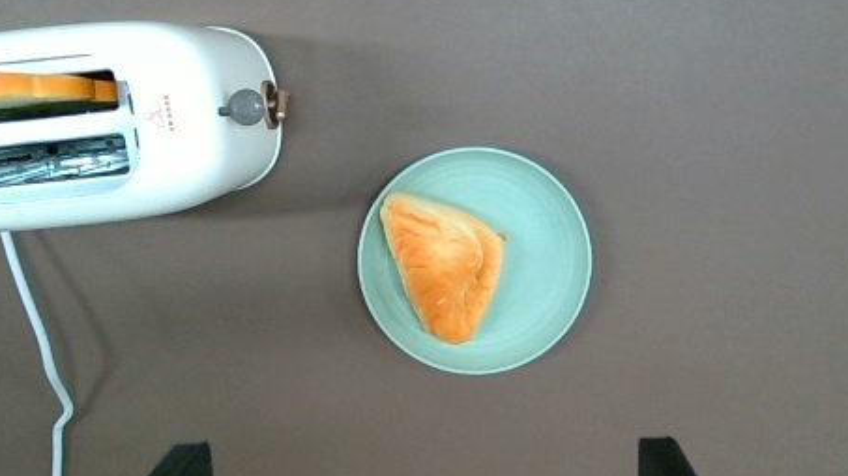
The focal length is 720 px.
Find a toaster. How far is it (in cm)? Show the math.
Position in the image: (190, 132)
Edge pixels: (74, 24), (91, 224)
Size in the image = √((91 - 74)² + (224 - 24)²) = 201 px
True size ≈ 13.0 cm
Distance from the camera = focal length × true size / size in the image = 720 × 13.0 / 201 = 46.6 cm
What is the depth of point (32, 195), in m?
0.471
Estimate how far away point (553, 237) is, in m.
0.630
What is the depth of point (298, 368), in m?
0.655
